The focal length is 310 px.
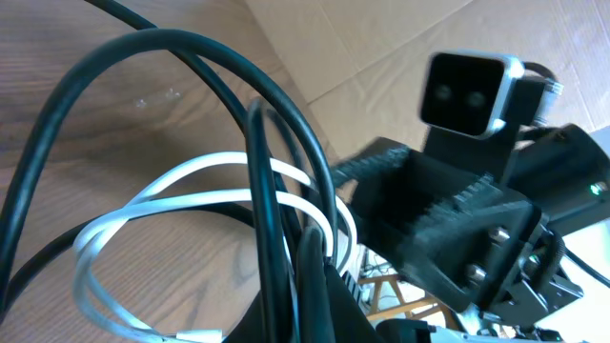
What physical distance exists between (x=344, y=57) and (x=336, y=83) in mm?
69

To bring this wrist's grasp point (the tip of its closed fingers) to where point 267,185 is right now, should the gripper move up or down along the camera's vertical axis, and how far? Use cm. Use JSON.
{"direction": "up", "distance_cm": 3.0}

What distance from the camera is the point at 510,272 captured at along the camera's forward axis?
0.157m

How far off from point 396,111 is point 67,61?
0.703 meters

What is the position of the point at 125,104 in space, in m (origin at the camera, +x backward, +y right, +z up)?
(-0.371, -0.221, 0.082)

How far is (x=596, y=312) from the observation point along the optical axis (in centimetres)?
24.8

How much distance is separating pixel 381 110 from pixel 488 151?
2.238ft

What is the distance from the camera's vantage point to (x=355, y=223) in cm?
17.9

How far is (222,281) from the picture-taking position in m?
0.380

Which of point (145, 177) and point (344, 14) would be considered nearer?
point (145, 177)

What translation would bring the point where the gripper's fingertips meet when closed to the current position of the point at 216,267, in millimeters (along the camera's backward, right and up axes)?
(-287, -111, -84)

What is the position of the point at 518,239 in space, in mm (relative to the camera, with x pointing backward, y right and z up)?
(-154, 105, -34)

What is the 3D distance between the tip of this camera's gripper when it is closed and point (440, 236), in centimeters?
5.7

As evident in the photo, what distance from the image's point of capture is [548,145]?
0.209 metres

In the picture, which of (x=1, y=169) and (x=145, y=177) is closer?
(x=1, y=169)

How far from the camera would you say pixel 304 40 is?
82.1 cm

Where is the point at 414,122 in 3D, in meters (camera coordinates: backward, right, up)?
(-0.825, 0.283, 0.132)

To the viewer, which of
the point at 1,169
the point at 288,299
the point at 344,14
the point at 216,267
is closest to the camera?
the point at 288,299

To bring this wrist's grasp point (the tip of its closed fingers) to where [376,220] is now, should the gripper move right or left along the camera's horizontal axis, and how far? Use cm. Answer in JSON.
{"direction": "right", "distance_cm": 4.2}

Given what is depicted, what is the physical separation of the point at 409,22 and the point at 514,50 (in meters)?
0.245

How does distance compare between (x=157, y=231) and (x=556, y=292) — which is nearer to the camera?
(x=556, y=292)

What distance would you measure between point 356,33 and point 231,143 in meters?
0.476

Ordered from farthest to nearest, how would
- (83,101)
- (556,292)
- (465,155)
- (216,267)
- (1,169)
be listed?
(216,267) → (83,101) → (1,169) → (556,292) → (465,155)

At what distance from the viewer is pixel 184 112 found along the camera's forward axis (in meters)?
0.452

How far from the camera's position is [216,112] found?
20.29 inches

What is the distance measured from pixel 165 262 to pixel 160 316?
2.12 inches

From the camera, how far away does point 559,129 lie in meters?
0.212
